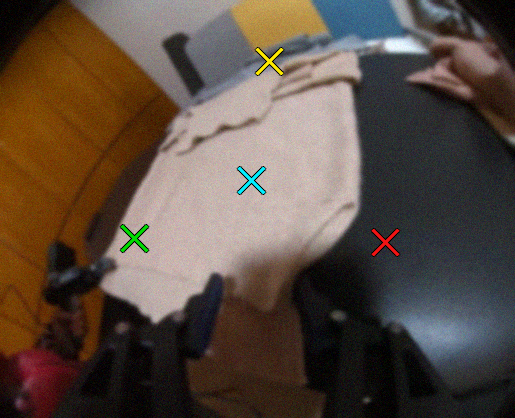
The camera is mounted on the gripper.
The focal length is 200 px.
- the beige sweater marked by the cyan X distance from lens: 19.1 centimeters.
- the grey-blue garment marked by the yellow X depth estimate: 62.3 centimeters.
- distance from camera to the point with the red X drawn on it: 11.0 centimeters.
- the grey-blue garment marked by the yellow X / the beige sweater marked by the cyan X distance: 78.7 centimeters.
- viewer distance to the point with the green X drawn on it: 28.8 centimeters.
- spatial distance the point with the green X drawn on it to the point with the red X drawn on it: 34.1 centimeters.
